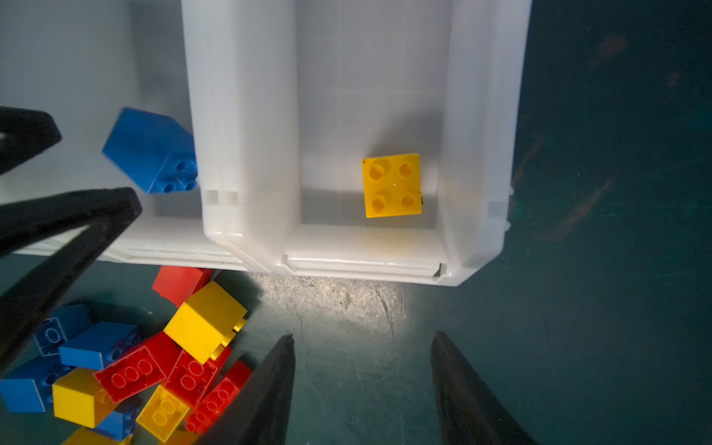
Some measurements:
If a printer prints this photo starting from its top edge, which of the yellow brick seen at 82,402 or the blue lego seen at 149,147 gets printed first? The blue lego.
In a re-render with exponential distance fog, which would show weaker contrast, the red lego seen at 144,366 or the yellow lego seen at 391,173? The red lego.
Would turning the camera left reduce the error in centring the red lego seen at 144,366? Yes.
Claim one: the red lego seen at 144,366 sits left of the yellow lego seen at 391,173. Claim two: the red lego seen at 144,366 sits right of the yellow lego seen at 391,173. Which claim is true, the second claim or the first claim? The first claim.
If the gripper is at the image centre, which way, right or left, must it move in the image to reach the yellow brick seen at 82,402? Left.
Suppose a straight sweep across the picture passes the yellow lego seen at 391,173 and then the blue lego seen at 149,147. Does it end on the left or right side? Left.
